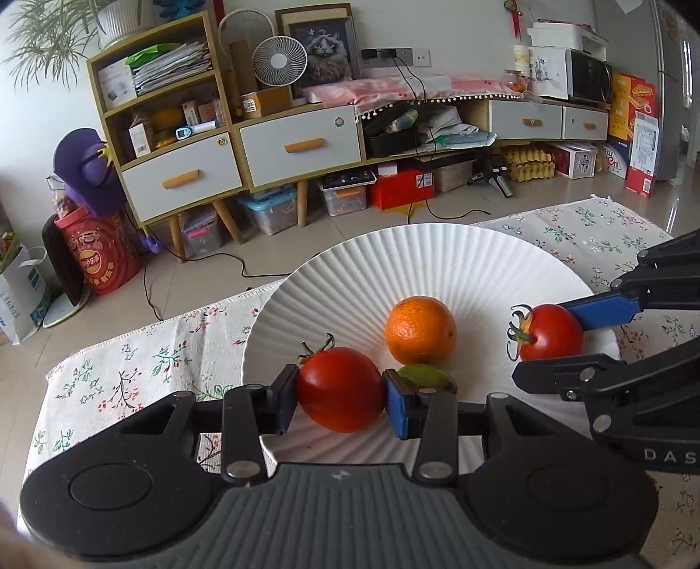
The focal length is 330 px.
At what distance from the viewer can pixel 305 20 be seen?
2.807ft

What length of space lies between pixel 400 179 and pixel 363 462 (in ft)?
3.592

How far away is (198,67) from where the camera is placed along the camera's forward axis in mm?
685

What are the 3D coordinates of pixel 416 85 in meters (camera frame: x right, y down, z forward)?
(0.258, -0.729, 0.914)

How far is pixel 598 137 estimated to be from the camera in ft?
3.833

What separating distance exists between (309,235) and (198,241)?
0.388m

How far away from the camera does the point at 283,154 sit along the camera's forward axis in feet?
3.031

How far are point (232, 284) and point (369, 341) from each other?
2.572 feet

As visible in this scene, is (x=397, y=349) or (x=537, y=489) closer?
(x=537, y=489)

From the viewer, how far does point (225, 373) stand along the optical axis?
0.718 ft

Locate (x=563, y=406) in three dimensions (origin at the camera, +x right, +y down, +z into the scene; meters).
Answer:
(0.109, 0.052, 0.126)

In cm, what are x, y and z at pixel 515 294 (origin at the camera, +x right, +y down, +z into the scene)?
(11.7, -0.4, 19.6)

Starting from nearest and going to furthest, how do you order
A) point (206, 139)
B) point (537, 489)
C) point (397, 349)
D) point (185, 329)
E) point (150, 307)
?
point (537, 489) → point (397, 349) → point (185, 329) → point (206, 139) → point (150, 307)

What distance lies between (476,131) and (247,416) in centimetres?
127.2

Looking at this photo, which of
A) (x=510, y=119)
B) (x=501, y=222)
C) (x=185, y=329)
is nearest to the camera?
(x=185, y=329)

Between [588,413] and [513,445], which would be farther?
[588,413]

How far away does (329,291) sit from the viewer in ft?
0.733

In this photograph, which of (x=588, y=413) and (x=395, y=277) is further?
(x=395, y=277)

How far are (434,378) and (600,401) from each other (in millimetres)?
84

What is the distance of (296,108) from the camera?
0.859 metres

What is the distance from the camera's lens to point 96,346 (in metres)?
0.256

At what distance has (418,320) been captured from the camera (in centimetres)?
17.1

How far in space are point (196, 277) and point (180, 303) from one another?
12.8cm
